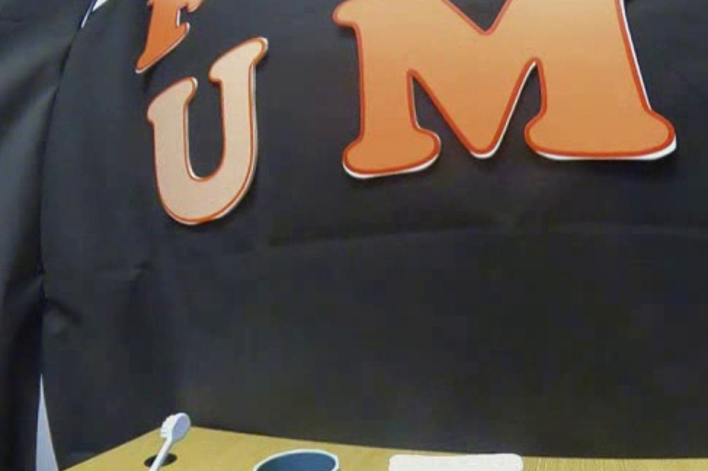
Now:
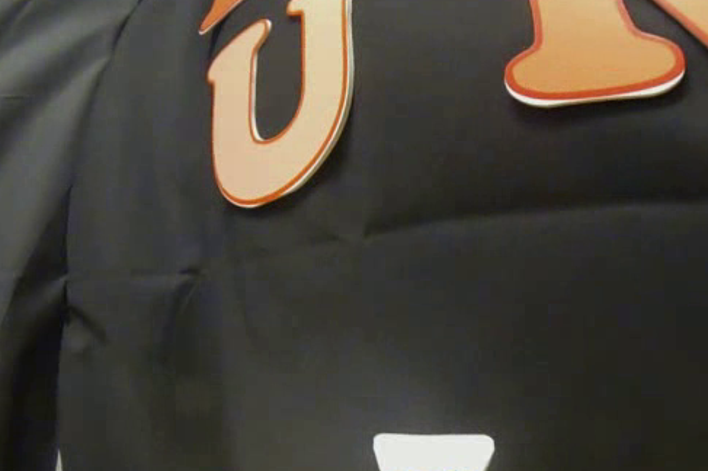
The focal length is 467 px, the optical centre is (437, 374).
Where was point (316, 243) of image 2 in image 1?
[237, 252]
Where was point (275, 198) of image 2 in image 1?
[207, 220]
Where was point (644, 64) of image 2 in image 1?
[417, 150]
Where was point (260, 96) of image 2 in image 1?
[192, 143]
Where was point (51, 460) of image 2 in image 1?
[39, 421]
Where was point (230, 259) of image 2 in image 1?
[174, 259]
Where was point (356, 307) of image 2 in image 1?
[264, 291]
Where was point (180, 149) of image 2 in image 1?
[127, 167]
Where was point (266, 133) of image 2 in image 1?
[198, 172]
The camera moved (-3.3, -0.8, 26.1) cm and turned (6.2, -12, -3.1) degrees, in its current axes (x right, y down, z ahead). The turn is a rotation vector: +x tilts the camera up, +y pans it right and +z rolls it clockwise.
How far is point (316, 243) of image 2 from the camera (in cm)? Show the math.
In image 1: (237, 252)
Lens distortion: too large to triangulate
Depth ≈ 37.4 cm
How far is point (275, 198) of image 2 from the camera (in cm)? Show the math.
In image 1: (207, 220)
Lens distortion: too large to triangulate
Depth ≈ 39.3 cm
